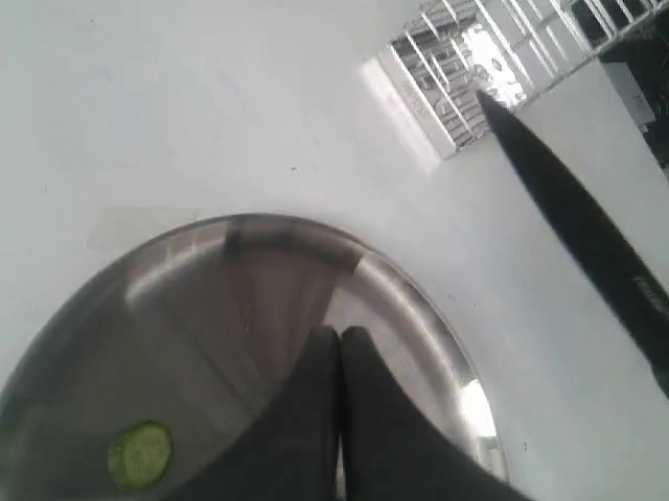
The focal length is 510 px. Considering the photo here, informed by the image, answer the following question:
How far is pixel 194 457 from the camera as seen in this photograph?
22.0 centimetres

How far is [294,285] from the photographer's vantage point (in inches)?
10.88

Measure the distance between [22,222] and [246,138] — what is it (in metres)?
0.124

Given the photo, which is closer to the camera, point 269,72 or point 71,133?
point 71,133

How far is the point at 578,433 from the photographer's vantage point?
14.39 inches

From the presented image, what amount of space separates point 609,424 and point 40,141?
1.371 feet

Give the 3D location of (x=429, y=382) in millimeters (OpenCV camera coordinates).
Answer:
(56, 91, 301)

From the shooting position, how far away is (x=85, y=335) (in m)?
0.212

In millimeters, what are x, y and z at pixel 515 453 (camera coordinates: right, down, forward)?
(114, 141, 323)

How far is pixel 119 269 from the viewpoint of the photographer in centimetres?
22.4

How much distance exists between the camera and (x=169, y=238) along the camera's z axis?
0.238 m

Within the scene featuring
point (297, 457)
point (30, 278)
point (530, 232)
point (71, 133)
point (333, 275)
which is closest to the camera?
point (297, 457)

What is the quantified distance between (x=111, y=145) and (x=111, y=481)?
0.149m

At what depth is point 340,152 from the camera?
13.29 inches

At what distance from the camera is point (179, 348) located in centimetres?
23.2

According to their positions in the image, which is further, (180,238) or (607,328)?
(607,328)

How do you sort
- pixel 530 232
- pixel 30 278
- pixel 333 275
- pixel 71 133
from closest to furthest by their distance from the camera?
pixel 30 278 → pixel 71 133 → pixel 333 275 → pixel 530 232

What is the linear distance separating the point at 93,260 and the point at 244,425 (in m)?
0.099

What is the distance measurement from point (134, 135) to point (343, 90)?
15.8cm

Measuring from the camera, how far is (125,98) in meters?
0.266

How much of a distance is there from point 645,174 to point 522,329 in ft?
1.205

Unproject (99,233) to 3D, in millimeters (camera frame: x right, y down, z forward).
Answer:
(-104, 3, 231)

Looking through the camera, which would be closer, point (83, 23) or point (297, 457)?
point (297, 457)
